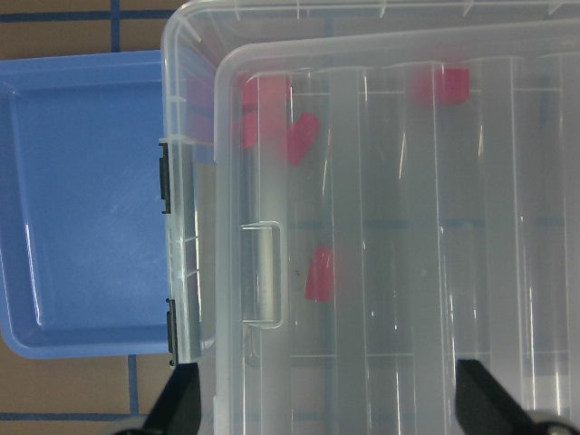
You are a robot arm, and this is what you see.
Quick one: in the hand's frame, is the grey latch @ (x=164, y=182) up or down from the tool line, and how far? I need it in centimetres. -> 6.7 centimetres up
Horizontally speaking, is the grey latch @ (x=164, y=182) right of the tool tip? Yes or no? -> no
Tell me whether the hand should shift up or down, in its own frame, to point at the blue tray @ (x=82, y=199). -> up
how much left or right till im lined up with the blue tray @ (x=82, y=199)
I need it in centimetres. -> 25.7 centimetres to the left
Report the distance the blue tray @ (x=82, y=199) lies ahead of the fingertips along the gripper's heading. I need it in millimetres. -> 328 millimetres
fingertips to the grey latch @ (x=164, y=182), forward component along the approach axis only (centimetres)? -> 16.5 centimetres
